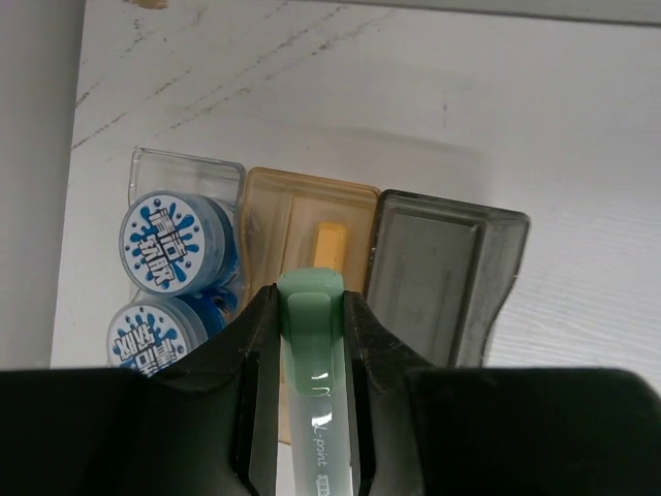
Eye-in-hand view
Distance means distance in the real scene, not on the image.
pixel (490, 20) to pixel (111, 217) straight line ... 31.8 cm.
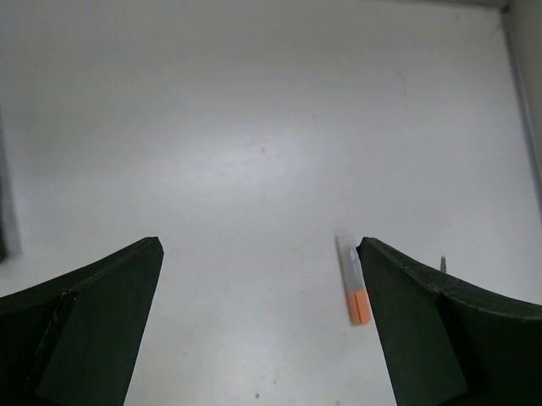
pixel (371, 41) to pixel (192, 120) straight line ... 29.1 cm.
